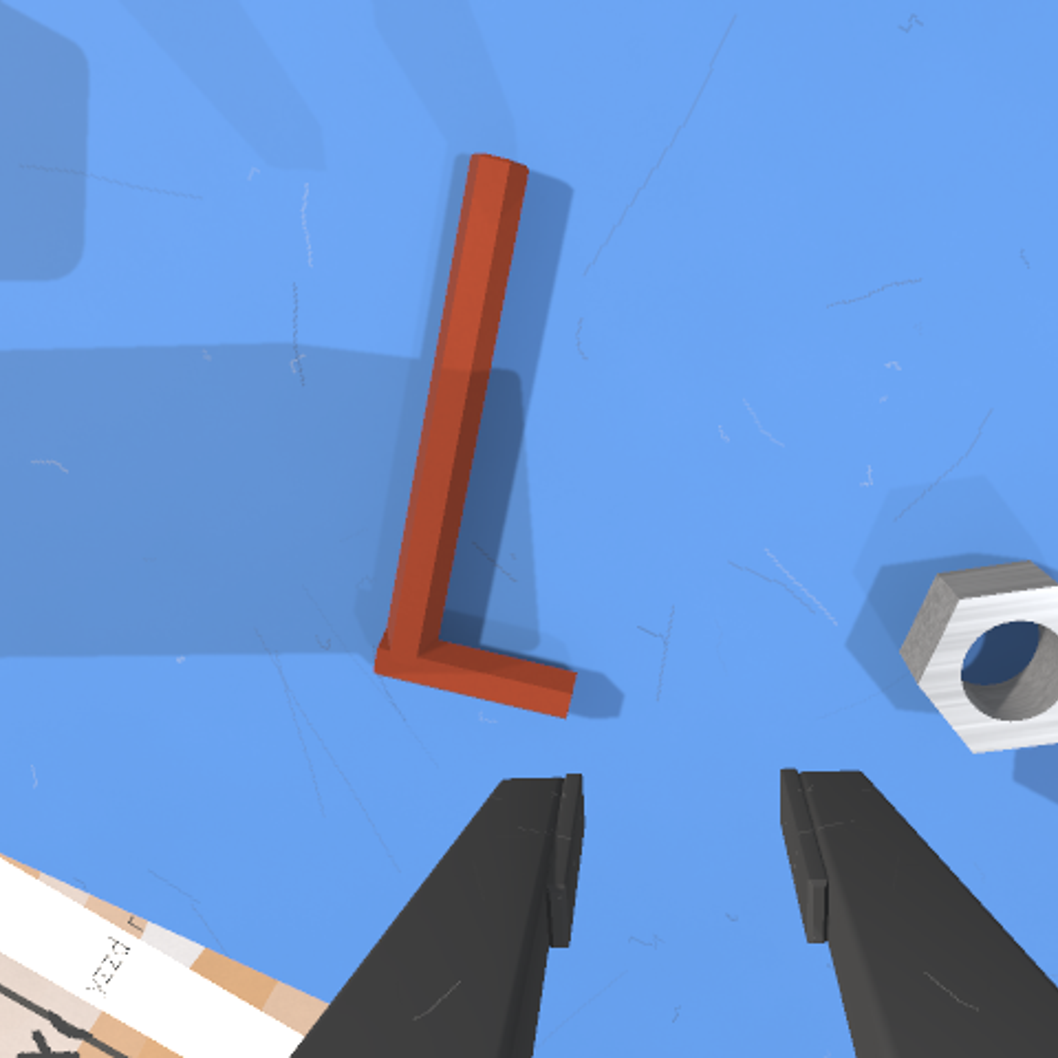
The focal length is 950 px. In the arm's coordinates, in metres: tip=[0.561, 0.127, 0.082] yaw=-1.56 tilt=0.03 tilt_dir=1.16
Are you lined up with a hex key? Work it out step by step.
Hex key: pixel (452, 463)
Going straight down, the gripper lands at: (683, 591)
Gap right in the picture: about -0.035 m
Gap up in the picture: about 0.024 m
Picture right, in the arm's axes = (cos(yaw), sin(yaw)) = (cos(-1.56), sin(-1.56)) = (0.011, -1.000)
Picture up, in the arm's axes = (-sin(yaw), cos(yaw)) = (1.000, 0.011)
Move = gap right * picture right + gap up * picture up = -0.035 * (0.011, -1.000) + 0.024 * (1.000, 0.011) = (0.024, 0.035) m
Goal = tip + move = (0.561, 0.127) + (0.024, 0.035) = (0.585, 0.162) m
Distance to move = sqrt(0.024^2 + 0.035^2) = 0.042 m
Lined up (within 0.02 m)? 0.042 >= 0.02, so no
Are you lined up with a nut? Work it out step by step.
Nut: pixel (1032, 691)
Going straight down, the gripper lands at: (683, 591)
Gap right in the picture: about 0.056 m
Gap up in the picture: about -0.016 m
Picture right, in the arm's axes = (cos(yaw), sin(yaw)) = (cos(-1.56), sin(-1.56)) = (0.011, -1.000)
Picture up, in the arm's axes = (-sin(yaw), cos(yaw)) = (1.000, 0.011)
Move = gap right * picture right + gap up * picture up = 0.056 * (0.011, -1.000) + (-0.016) * (1.000, 0.011) = (-0.015, -0.056) m
Goal = tip + move = (0.561, 0.127) + (-0.015, -0.056) = (0.546, 0.071) m
Distance to move = sqrt((-0.015)^2 + (-0.056)^2) = 0.058 m
Lined up (within 0.02 m)? 0.058 >= 0.02, so no
